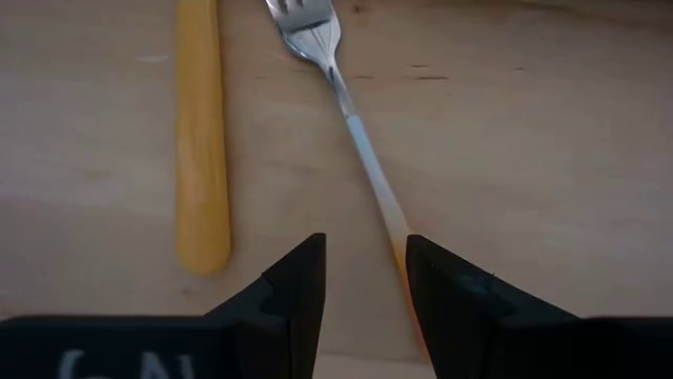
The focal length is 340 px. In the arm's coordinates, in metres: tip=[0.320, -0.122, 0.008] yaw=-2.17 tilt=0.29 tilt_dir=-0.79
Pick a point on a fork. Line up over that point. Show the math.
Fork: at (347, 116)
Where the gripper would land: (364, 242)
Error right in the picture ≈ -0.007 m
Error up in the picture ≈ 0.045 m
Picture right, in the arm's axes = (cos(yaw), sin(yaw)) = (cos(-2.17), sin(-2.17)) = (-0.564, -0.826)
Picture up, in the arm's axes = (-sin(yaw), cos(yaw)) = (0.826, -0.564)
Move = error right × picture right + error up × picture up = -0.007 × (-0.564, -0.826) + 0.045 × (0.826, -0.564) = (0.041, -0.020) m
Goal = tip + move = (0.320, -0.122) + (0.041, -0.020) = (0.361, -0.142) m
Distance to move = √(0.041² + (-0.020)²) = 0.046 m
Lined up to begin with (within 0.02 m)? 0.046 ≥ 0.02, so no
